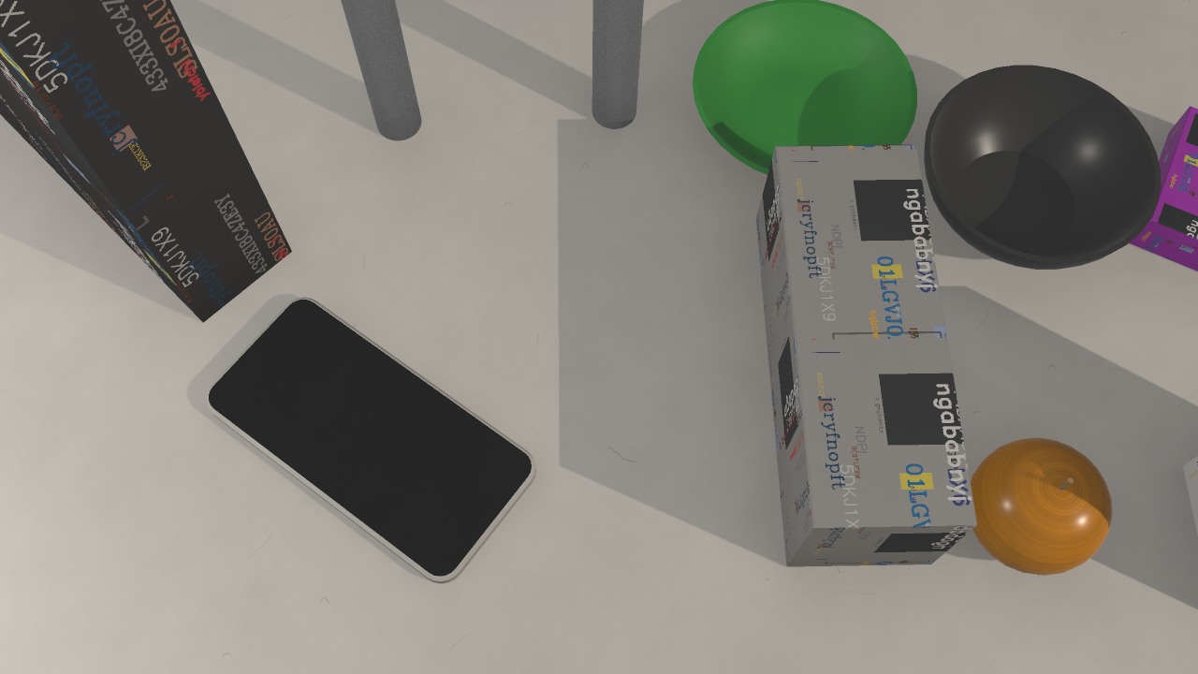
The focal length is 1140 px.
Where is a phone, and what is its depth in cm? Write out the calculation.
Pixel: (372, 438)
Edge pixels: (252, 342), (495, 528)
Size in pixels = sqrt((495 - 252)^2 + (528 - 342)^2) = 306 px
Real size ≈ 15.8 cm
Distance from the camera = focal length * real size / size in pixels = 1140 * 15.8 / 306 = 58.9 cm
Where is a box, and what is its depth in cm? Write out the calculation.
Pixel: (859, 360)
Edge pixels: (846, 145), (883, 564)
Size in pixels = sqrt((883 - 846)^2 + (564 - 145)^2) = 421 px
Real size ≈ 20.0 cm
Distance from the camera = focal length * real size / size in pixels = 1140 * 20.0 / 421 = 54.2 cm
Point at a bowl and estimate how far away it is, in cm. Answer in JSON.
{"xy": [1040, 168], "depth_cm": 63.1}
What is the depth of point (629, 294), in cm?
60.1
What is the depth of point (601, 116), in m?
0.637
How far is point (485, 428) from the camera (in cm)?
56.1
